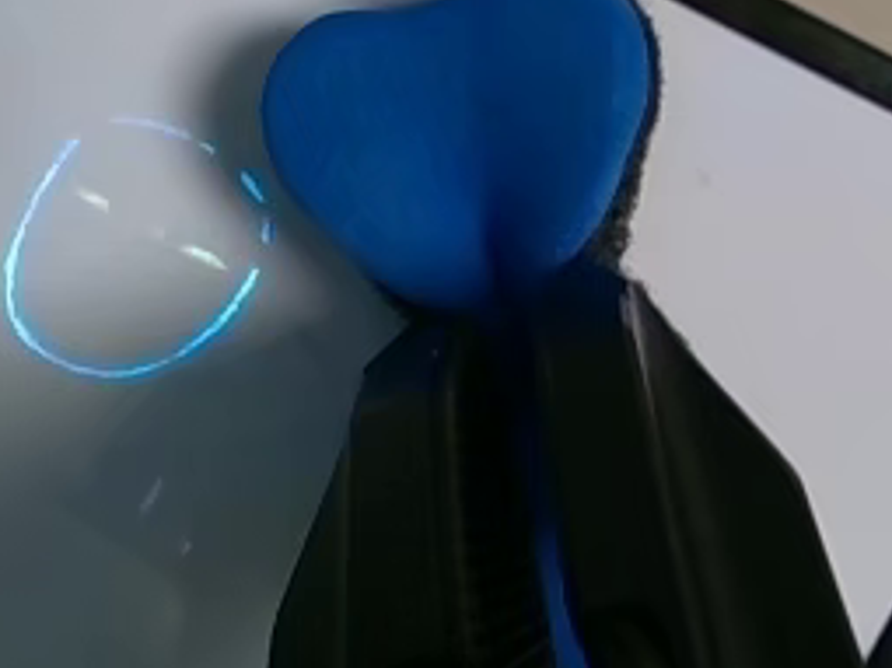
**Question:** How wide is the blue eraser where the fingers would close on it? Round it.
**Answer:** Roughly 4 cm.

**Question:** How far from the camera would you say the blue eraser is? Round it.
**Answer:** Roughly 13 cm.

